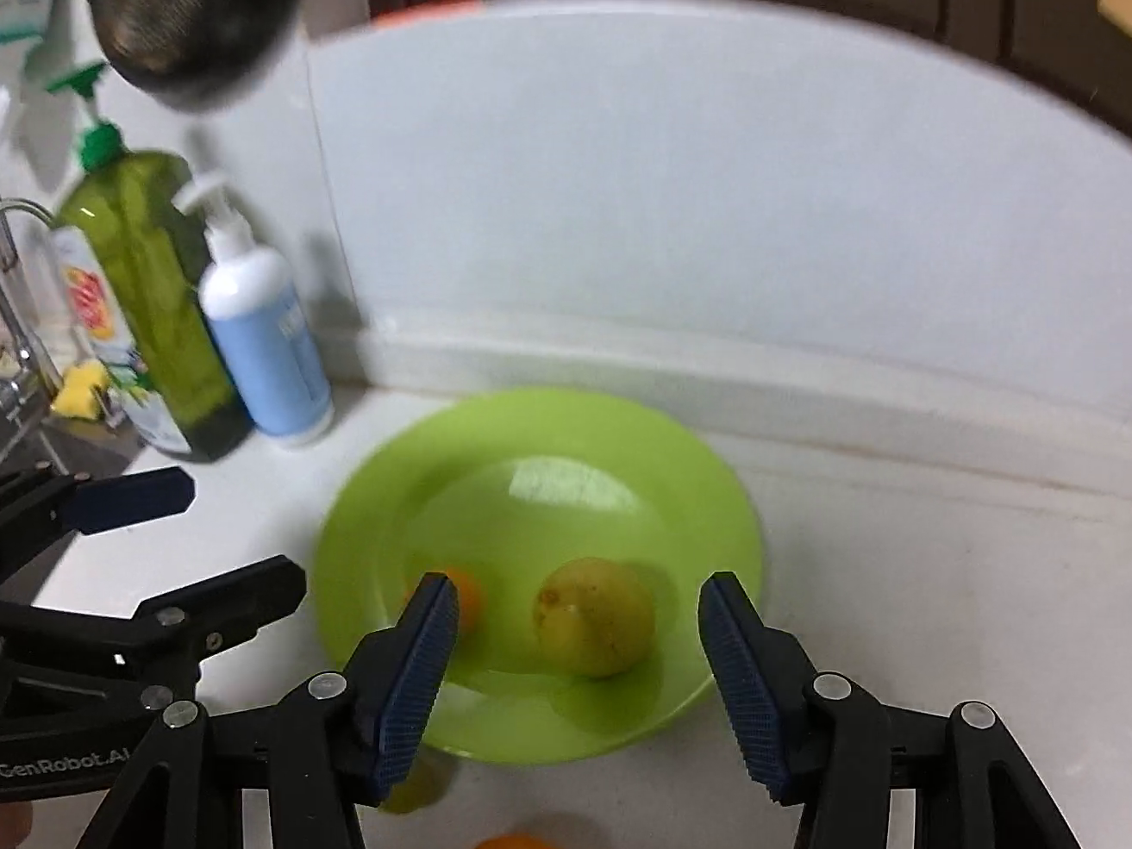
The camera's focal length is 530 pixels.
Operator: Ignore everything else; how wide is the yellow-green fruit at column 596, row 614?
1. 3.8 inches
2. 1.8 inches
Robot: 2. 1.8 inches
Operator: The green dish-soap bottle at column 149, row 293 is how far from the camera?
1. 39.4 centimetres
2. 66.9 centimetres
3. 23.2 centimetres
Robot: 3. 23.2 centimetres
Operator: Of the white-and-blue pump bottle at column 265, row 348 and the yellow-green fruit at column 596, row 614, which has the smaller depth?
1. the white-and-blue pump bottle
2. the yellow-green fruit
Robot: 2. the yellow-green fruit
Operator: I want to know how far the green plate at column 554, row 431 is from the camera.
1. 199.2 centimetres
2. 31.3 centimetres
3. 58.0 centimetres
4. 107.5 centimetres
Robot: 2. 31.3 centimetres
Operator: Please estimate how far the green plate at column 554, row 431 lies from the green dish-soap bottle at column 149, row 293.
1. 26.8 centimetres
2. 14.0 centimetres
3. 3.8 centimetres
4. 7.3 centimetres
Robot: 1. 26.8 centimetres
